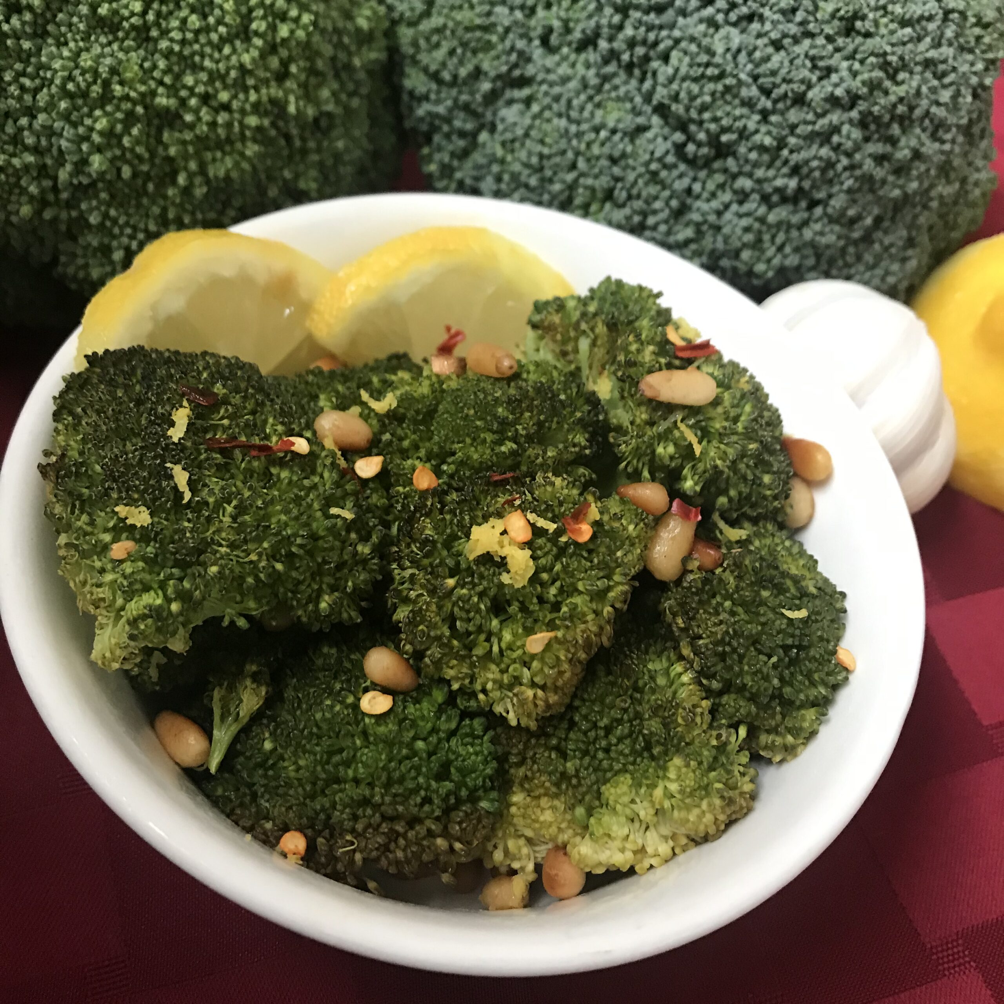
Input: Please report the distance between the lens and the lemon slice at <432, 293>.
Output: Approximately 8.7 inches
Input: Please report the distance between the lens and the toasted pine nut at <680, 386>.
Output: Approximately 7.9 inches
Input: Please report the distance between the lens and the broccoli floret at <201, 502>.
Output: Approximately 7.2 inches
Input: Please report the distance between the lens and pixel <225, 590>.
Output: Approximately 7.1 inches
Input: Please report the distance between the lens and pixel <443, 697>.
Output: Approximately 7.5 inches
